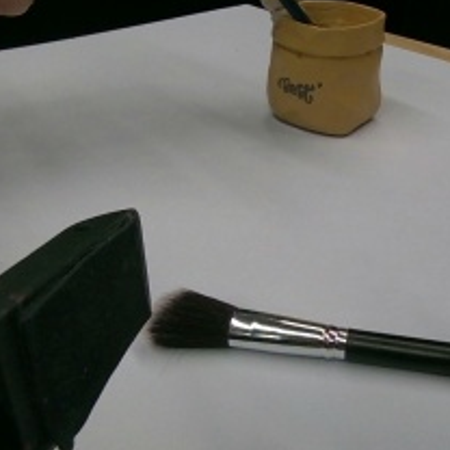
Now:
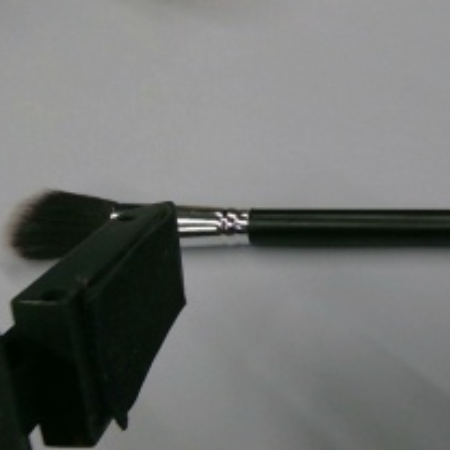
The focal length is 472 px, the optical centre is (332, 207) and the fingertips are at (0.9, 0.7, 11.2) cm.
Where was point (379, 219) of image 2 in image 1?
out of view
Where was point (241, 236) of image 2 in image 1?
[338, 352]
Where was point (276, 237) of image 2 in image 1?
[368, 357]
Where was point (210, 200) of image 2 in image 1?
[315, 316]
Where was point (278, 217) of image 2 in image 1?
[372, 339]
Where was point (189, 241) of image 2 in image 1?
[293, 349]
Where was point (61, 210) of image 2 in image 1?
[193, 307]
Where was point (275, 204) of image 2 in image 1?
[371, 327]
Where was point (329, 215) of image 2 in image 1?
[417, 343]
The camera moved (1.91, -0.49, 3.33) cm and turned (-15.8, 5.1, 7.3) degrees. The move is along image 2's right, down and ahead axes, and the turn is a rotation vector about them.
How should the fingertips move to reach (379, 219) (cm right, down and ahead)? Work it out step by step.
Same point in image 1: out of view, so can't triangulate
Depth by eye ≈ 15.0 cm
Right of the camera = (x - centre x) * depth / focal length = (379 - 332) * 15.0 / 472 = 1.5 cm
Down from the camera = (y - centre y) * depth / focal length = (219 - 207) * 15.0 / 472 = 0.4 cm
Offset = (right, down, depth) - fingertips = (1.5, 0.4, 15.0) - (0.9, 0.7, 11.2) = (0.6, -0.3, 3.8) cm
Between the fingers? no
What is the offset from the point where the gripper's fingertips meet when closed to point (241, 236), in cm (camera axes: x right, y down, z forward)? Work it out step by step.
Same point in image 1: (338, 352)
Lens distortion: small
Without the rotation = (338, 352) rotated by (15.8, -5.1, -7.3) degrees = (306, 219)
Parallax in x = 306 - 241 = 65 px
Pixels from centre = 306 - 332 = -26 px
Depth = (focal length * move right - pixels from centre * move ahead) / parallax = (472 * 1.91 - (-26) * 3.33) / 65 = (901.52 - (-86.58)) / 65 = 988.1 / 65 = 15.2 cm
Right of the camera = (x - centre x) * depth / focal length = (241 - 332) * 15.2 / 472 = -2.9 cm
Down from the camera = (y - centre y) * depth / focal length = (236 - 207) * 15.2 / 472 = 0.9 cm
Offset = (right, down, depth) - fingertips = (-2.9, 0.9, 15.2) - (0.9, 0.7, 11.2) = (-3.8, 0.2, 4.0) cm
Between the fingers? no
